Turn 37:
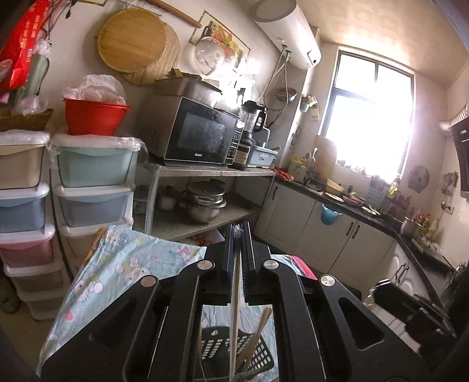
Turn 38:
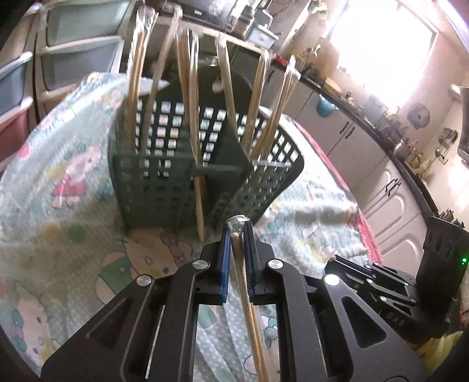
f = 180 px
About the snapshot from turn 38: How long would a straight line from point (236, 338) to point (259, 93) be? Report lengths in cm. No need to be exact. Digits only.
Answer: 25
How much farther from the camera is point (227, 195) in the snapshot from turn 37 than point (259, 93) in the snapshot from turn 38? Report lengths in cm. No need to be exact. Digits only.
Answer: 149
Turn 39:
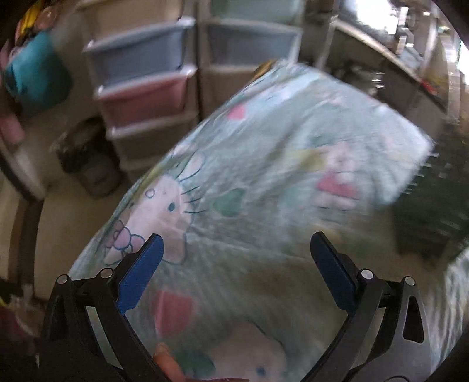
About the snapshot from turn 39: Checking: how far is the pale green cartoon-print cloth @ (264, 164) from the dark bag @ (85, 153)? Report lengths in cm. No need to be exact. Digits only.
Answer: 76
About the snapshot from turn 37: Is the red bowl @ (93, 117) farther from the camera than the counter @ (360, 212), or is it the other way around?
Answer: counter
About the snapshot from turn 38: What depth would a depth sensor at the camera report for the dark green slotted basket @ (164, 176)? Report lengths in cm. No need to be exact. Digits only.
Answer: 14
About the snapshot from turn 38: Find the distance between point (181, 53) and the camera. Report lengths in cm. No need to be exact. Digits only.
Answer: 12
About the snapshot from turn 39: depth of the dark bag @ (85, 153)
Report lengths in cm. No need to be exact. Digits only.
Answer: 55
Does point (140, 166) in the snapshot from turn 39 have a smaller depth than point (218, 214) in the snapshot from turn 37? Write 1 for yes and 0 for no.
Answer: 1
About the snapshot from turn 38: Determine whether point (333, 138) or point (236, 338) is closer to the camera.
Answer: point (236, 338)
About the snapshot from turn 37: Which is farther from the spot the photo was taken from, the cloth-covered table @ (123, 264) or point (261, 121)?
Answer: point (261, 121)
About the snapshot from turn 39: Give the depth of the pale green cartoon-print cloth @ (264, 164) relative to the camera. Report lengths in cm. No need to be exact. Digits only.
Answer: 16
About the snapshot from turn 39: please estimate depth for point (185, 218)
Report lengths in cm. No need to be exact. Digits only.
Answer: 13
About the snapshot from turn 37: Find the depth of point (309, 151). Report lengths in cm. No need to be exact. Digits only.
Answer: 189
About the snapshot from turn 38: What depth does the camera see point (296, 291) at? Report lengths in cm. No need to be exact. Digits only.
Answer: 6
